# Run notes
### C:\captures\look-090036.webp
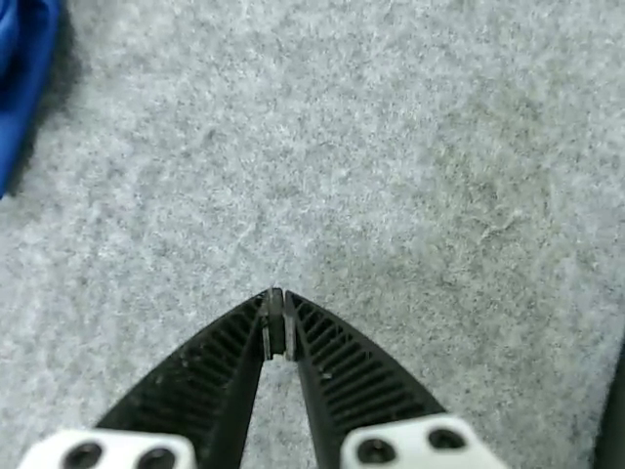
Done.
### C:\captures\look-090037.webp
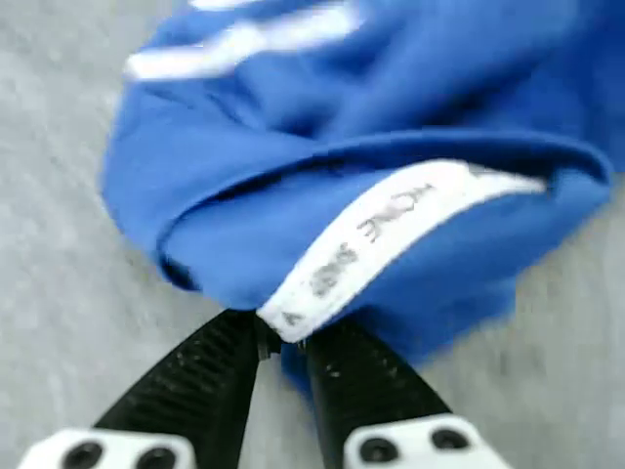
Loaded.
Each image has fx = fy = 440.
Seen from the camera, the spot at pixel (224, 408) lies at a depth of 85 millimetres.
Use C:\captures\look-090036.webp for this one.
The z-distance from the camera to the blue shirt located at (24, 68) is 133 millimetres.
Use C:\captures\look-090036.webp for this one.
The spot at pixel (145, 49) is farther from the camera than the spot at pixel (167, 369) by 55 millimetres.
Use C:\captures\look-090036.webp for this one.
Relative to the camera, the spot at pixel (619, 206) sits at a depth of 166 millimetres.
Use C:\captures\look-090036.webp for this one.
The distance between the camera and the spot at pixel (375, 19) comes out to 157 millimetres.
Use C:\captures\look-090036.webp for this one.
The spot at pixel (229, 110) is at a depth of 151 millimetres.
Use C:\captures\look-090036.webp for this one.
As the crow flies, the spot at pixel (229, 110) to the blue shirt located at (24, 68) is 61 millimetres.
